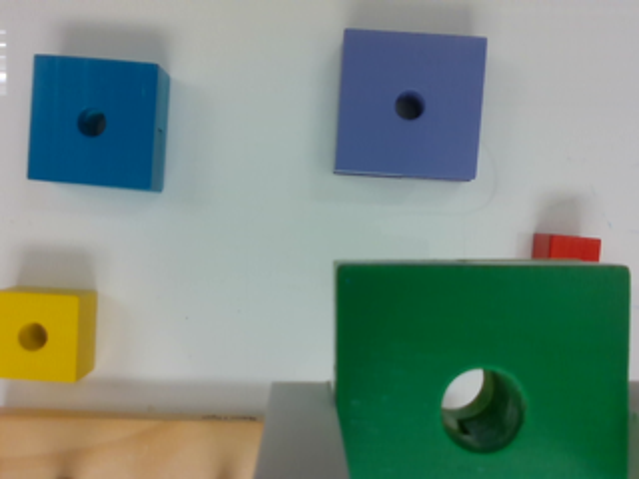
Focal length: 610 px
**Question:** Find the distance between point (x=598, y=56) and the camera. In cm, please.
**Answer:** Depth: 36.1cm.

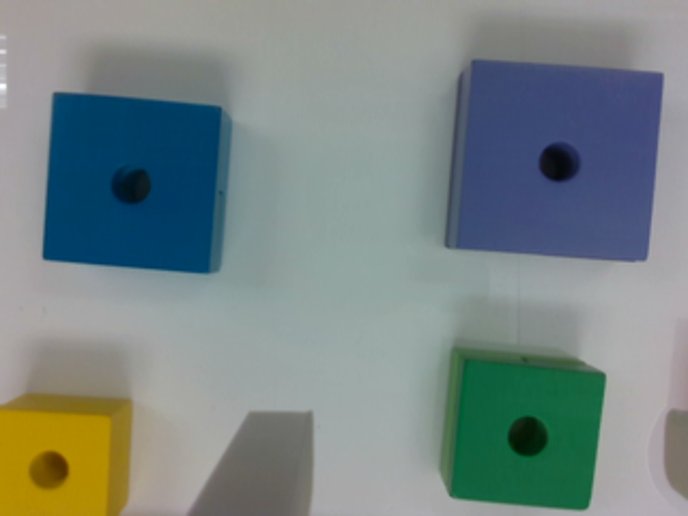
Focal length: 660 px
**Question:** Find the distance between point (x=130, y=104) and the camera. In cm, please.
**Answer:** Depth: 26.5cm.

